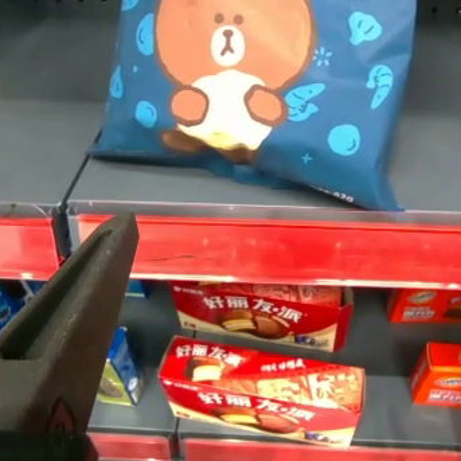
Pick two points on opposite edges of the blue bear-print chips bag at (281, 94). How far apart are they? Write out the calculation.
True size ≈ 15.5 cm
Endpoints: (110, 80), (399, 105)
Size in pixels = √((399 − 110)² + (105 − 80)²) = 290 px
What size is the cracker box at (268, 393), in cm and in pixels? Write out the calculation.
True size ≈ 22.6 cm
Endpoints: (159, 375), (360, 409)
Size in pixels = √((360 − 159)² + (409 − 375)²) = 204 px
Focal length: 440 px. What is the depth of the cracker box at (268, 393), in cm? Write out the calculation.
Distance from the camera = focal length × true size / size in pixels = 440 × 22.6 / 204 = 48.7 cm
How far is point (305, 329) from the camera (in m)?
0.599
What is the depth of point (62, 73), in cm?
36.6
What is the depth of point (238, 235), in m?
0.251
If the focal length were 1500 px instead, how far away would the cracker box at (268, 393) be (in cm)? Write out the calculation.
Distance from the camera = focal length × true size / size in pixels = 1500 × 22.6 / 204 = 166.2 cm
